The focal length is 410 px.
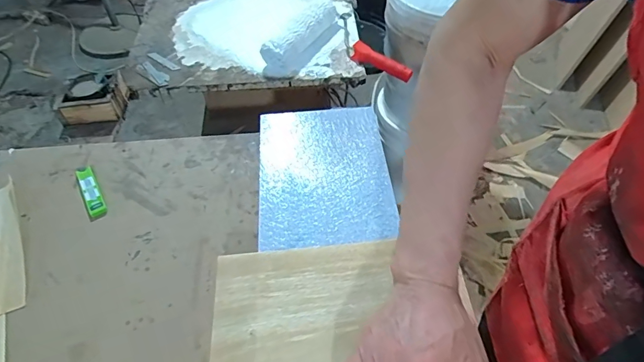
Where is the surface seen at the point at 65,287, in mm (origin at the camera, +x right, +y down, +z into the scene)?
(-352, 146, 560)

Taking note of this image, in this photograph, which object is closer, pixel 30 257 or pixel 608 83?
pixel 30 257

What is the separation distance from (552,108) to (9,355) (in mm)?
2207

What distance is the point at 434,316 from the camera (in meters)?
0.373

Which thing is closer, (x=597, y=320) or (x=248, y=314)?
(x=597, y=320)

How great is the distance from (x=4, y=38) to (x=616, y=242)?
2863 millimetres

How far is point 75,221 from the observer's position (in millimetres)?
630

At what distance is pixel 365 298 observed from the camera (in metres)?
0.488

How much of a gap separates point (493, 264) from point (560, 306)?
109.7 centimetres

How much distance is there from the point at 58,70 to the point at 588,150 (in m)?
2.438

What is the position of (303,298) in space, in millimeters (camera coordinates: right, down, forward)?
(-23, 143, 497)

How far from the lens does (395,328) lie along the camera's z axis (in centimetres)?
37.9

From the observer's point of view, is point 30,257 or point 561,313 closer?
point 561,313

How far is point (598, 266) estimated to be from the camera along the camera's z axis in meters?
0.346

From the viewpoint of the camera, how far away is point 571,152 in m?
1.751

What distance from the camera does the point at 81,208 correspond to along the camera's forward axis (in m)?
0.645

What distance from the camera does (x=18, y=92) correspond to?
2061mm

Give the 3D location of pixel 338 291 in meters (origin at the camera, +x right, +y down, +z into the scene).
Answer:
(0.020, 0.135, 0.499)

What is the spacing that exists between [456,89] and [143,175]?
52.2 centimetres

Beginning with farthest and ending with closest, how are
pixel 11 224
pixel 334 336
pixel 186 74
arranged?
pixel 186 74, pixel 11 224, pixel 334 336

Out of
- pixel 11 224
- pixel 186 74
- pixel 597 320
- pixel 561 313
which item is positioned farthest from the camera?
pixel 186 74

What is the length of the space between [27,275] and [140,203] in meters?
0.175

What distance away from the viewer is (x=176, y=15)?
42.96 inches
